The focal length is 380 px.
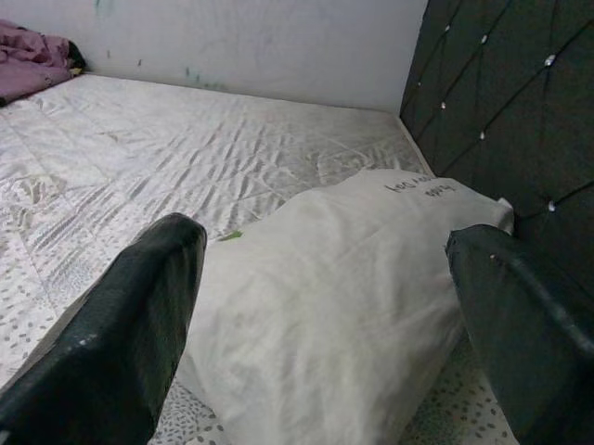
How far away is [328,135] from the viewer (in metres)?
1.218

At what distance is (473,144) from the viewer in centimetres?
84.5

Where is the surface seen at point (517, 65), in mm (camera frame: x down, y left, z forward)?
(-294, -421, 718)

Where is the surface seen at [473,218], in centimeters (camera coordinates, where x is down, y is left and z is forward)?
(-0.1, -26.8, 57.1)

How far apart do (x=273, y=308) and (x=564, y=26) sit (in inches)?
25.44

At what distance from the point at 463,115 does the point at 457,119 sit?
0.107 ft

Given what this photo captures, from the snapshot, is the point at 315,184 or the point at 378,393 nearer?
the point at 378,393

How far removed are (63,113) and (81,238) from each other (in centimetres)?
66.6

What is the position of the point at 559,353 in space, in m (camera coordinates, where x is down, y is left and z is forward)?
(0.023, -0.044, 0.063)

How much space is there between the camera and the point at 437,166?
1.033 meters

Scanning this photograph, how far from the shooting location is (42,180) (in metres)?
0.805

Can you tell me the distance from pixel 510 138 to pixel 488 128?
88 millimetres

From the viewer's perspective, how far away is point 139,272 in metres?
0.067

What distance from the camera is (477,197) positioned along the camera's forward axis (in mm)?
637

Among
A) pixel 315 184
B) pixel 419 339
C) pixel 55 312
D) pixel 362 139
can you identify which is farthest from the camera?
pixel 362 139

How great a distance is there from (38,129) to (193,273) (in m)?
1.171

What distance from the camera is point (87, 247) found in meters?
0.643

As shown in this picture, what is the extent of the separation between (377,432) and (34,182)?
0.828m

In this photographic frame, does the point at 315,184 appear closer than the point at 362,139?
Yes

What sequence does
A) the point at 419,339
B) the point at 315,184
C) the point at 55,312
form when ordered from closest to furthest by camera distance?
the point at 419,339 < the point at 55,312 < the point at 315,184

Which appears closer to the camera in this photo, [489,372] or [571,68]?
[489,372]

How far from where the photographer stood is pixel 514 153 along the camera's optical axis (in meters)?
0.693

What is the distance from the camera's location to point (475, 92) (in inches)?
34.08
